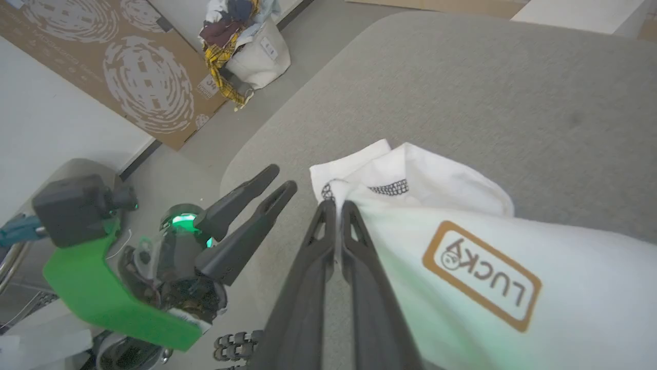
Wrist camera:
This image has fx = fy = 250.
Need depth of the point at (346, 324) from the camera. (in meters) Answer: 0.213 meters
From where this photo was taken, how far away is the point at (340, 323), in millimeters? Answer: 216 millimeters
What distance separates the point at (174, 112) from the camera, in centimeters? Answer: 141.8 centimeters
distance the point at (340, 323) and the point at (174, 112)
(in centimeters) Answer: 158.3 centimeters
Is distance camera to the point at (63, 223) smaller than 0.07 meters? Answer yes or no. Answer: no
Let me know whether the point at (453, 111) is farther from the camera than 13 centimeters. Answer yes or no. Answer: yes
